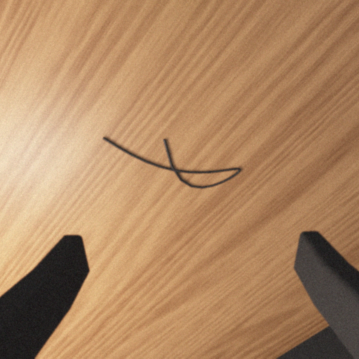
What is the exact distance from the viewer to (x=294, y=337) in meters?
0.419

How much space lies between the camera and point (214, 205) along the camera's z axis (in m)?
0.322

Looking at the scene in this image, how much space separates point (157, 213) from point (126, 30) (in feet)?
0.694

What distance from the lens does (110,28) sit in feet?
0.813

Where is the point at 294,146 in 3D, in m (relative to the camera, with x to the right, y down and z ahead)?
(0.136, -0.039, 0.285)

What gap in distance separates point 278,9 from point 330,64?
0.255 feet

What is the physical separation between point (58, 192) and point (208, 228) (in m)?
0.202

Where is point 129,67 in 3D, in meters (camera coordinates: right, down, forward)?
(-0.051, -0.117, 0.261)

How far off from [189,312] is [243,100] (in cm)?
33.7

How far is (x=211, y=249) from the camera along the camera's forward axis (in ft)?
1.150

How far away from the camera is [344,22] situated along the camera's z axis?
0.234m

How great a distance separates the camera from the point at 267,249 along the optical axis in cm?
34.6

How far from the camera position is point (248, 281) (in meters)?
0.371

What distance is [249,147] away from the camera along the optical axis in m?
0.288

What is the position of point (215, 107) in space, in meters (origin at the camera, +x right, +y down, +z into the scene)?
(0.041, -0.080, 0.272)

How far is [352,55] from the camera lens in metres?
0.244

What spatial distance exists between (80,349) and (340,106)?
1.821 feet

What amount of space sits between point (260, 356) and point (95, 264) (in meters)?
0.341
